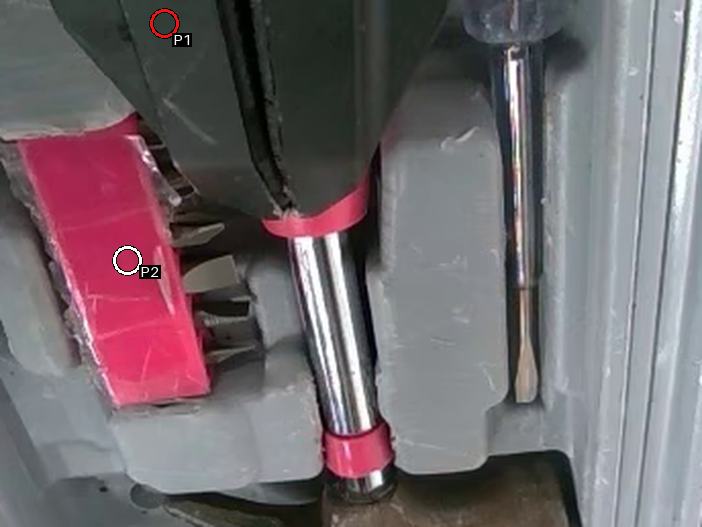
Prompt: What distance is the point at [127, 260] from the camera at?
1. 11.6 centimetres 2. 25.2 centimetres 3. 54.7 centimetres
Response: 1

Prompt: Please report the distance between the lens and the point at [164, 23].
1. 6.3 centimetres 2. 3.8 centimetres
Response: 1

